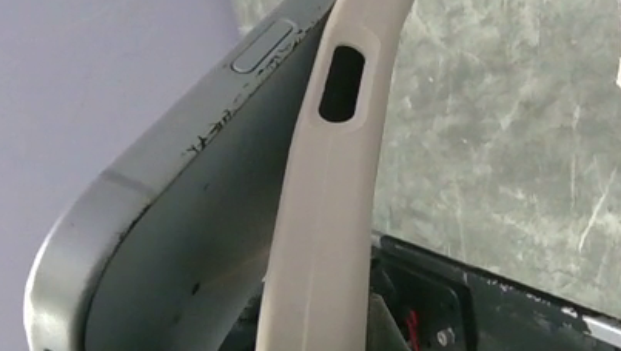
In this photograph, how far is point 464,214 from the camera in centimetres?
40.5

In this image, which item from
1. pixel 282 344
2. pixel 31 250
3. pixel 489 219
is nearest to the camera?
pixel 282 344

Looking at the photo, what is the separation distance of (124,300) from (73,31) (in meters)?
0.644

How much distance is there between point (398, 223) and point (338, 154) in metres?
0.412

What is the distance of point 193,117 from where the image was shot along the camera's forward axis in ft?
0.342

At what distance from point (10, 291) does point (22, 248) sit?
0.152ft

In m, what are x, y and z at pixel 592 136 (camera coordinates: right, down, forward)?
(0.126, -0.018, 0.291)

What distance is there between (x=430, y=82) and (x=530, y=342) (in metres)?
0.164

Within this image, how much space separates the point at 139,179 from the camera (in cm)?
9.6

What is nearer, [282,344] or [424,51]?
[282,344]

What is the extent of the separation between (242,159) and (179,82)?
0.635 meters

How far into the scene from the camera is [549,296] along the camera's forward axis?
0.348 meters

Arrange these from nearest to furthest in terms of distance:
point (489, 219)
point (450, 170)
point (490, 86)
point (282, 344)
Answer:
point (282, 344), point (490, 86), point (489, 219), point (450, 170)

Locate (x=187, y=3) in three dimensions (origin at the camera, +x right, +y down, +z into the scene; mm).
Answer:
(-126, -177, 717)

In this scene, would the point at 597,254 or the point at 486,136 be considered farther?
the point at 486,136

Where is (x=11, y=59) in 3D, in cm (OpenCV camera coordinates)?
(-28.4, -11.0, 67.0)

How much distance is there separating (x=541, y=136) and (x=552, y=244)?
0.057 meters

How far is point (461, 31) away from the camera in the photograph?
0.363 m

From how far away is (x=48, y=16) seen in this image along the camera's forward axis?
675 millimetres

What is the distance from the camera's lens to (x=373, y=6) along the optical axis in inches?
4.16

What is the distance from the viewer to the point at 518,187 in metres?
0.349

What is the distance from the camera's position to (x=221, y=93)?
108 millimetres

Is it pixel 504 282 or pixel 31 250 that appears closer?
pixel 504 282
